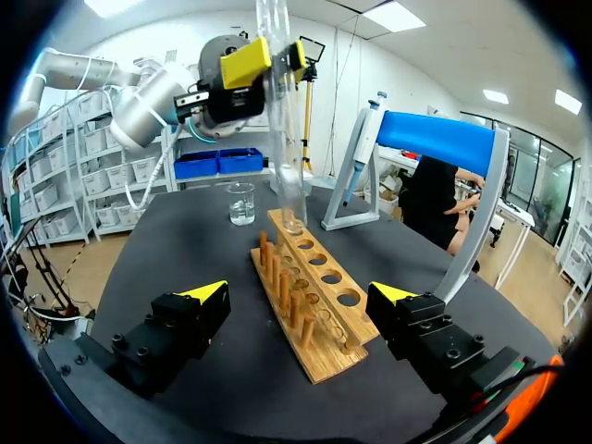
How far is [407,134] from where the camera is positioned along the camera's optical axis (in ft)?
0.851

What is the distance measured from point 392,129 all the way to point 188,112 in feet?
1.034

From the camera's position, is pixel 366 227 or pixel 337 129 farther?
pixel 337 129

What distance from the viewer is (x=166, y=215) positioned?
0.456 meters

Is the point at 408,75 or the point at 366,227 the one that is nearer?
the point at 366,227

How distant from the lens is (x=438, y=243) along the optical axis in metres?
0.963

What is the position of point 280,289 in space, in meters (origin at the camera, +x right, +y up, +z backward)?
(-0.021, -0.083, -0.209)

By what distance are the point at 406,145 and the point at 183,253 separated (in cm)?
43.9

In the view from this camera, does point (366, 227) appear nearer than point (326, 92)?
Yes

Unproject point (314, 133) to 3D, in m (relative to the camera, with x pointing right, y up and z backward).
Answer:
(0.202, 1.100, -2.431)

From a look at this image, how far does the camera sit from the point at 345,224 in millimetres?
445

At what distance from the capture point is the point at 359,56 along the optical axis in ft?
6.959

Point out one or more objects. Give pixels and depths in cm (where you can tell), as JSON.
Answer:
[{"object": "rack", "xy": [309, 296], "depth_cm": 24.6}, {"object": "small beaker", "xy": [242, 201]}, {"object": "tube", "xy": [282, 129]}]

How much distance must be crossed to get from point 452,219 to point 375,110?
3.416ft

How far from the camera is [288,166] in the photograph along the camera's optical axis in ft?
0.442

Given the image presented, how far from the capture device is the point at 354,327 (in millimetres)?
131

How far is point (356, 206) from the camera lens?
1.822 feet

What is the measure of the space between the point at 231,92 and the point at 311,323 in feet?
0.716
